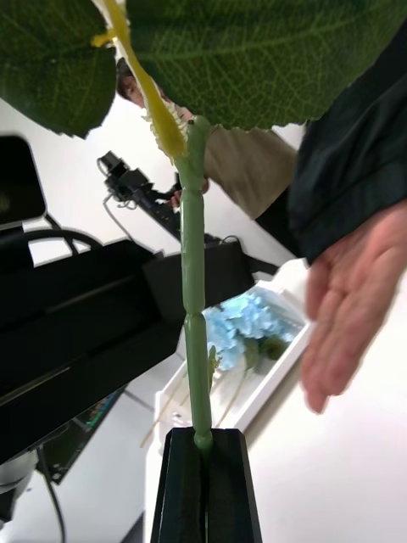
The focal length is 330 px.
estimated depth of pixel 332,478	38 centimetres
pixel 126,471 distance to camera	235 centimetres
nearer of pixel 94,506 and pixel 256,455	pixel 256,455
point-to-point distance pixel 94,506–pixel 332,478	257 centimetres
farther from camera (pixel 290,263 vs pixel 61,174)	pixel 61,174
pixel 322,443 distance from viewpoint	43 centimetres
